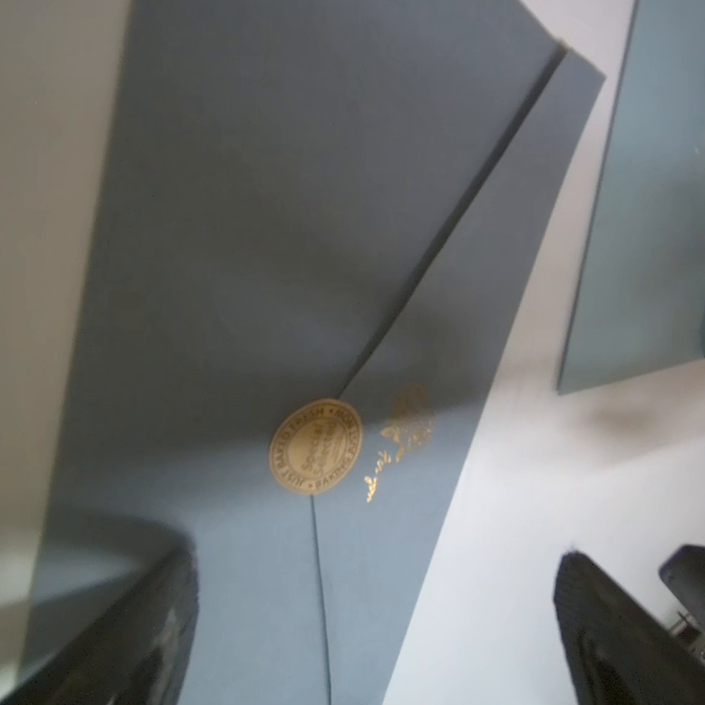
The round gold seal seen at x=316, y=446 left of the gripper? yes
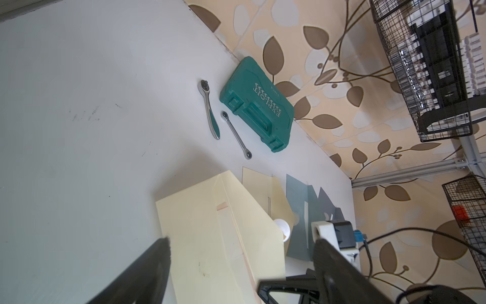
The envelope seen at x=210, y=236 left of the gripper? yes
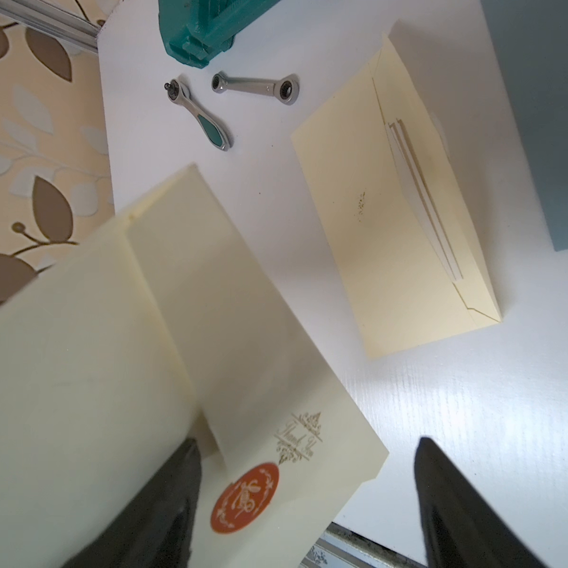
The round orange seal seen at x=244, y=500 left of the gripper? yes
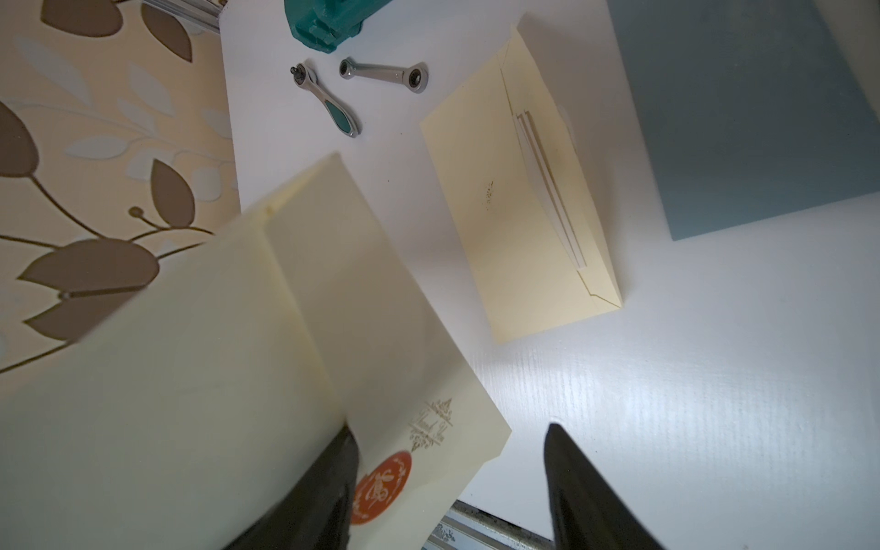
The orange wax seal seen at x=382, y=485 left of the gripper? yes
